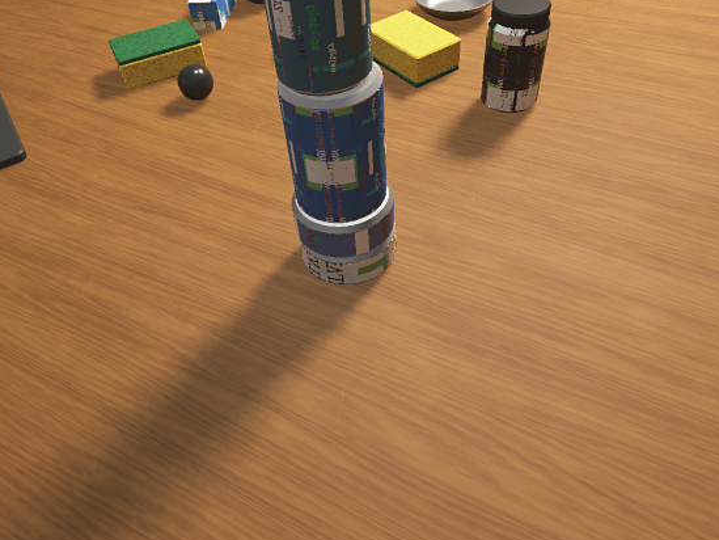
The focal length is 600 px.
The depth at the ball at (195, 81) is 0.709 m.
The camera is separated from point (411, 527) by 0.383 m.
Measured from the camera, the sponge at (157, 53) is 0.752 m away.
